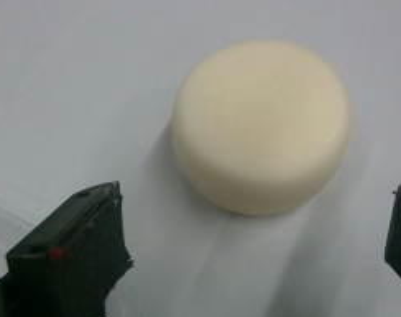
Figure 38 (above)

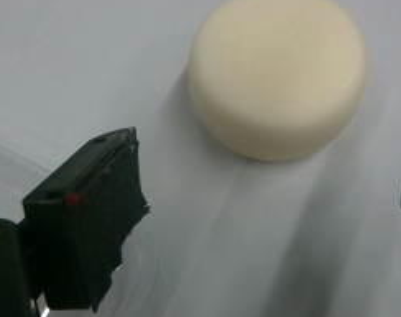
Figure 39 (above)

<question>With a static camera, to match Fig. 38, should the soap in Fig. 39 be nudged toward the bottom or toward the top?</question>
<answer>Toward the bottom</answer>
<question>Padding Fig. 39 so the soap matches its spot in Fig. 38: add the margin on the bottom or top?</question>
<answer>Top</answer>
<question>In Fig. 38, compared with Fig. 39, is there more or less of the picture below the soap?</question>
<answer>Less</answer>
